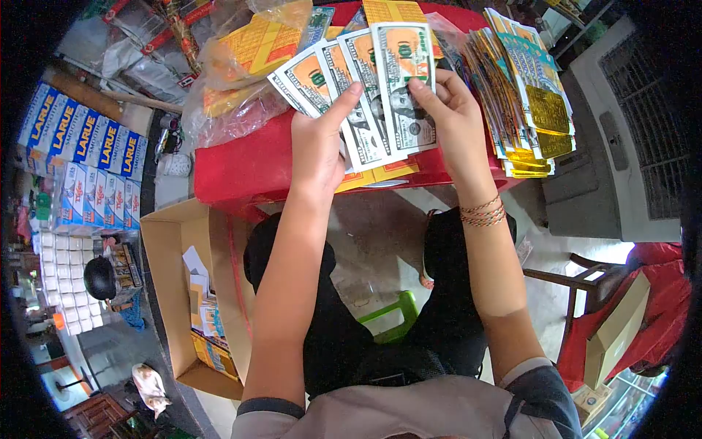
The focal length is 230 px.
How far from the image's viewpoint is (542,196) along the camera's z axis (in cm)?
71.1

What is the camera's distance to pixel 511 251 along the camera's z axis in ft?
0.743

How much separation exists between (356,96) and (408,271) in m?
0.665

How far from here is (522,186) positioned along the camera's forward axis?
0.738 m

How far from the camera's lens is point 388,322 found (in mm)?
765

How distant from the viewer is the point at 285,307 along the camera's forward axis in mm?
245

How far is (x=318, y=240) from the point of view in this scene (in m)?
0.253

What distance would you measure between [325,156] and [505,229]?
0.218 metres

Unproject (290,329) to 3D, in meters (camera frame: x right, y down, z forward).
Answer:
(-0.077, 0.126, 0.248)

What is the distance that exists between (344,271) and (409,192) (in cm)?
35.8

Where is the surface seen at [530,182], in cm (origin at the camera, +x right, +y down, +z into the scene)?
(74.8, -18.6, 72.3)

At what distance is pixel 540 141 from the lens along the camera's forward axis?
0.726 ft

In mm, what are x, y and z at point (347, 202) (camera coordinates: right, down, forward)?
(-23, -84, 792)

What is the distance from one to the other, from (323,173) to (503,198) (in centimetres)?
83.9

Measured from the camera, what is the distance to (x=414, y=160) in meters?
0.287

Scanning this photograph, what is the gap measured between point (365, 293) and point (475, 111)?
0.693 m

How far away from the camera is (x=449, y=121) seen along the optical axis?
186 millimetres
